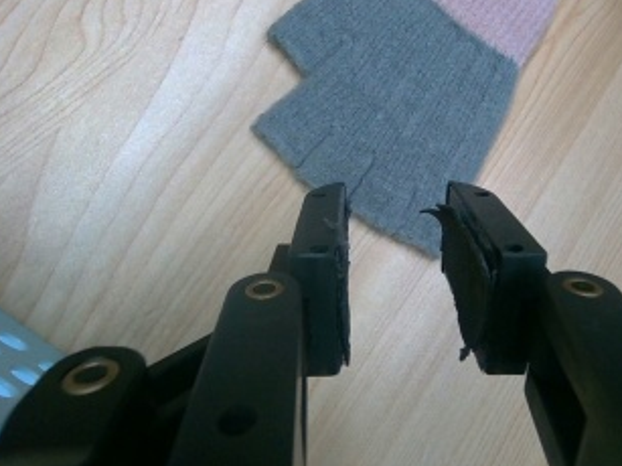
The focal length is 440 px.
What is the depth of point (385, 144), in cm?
18.8
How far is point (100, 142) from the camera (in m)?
0.168
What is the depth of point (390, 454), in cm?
17.4
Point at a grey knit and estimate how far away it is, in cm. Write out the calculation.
Pixel: (385, 124)
Edge pixels: (288, 54), (485, 153)
Size in pixels = √((485 − 288)² + (153 − 54)²) = 220 px
True size ≈ 9.7 cm
Depth = focal length × true size / size in pixels = 440 × 9.7 / 220 = 19.4 cm
